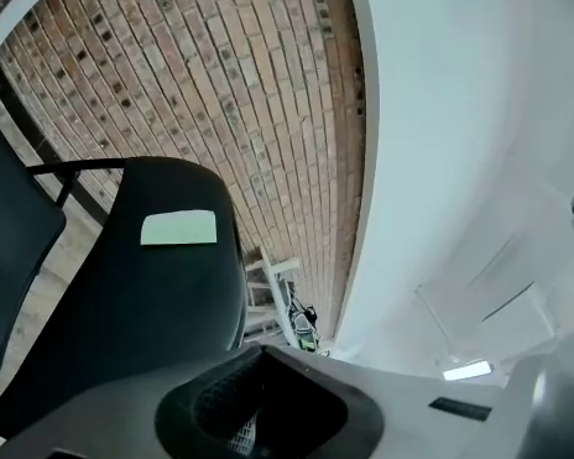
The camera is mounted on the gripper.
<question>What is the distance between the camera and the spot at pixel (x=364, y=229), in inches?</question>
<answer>I'd say 48.0 inches.</answer>
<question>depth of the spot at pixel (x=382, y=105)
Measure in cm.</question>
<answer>Approximately 68.5 centimetres.</answer>
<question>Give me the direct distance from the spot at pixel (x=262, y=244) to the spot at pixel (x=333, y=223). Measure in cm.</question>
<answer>Straight line: 49.2 centimetres.</answer>
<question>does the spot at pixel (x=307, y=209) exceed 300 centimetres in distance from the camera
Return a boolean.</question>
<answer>false</answer>
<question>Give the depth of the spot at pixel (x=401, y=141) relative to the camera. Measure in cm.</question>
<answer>82.5 centimetres or so.</answer>
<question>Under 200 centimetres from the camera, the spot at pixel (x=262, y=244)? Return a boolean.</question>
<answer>true</answer>
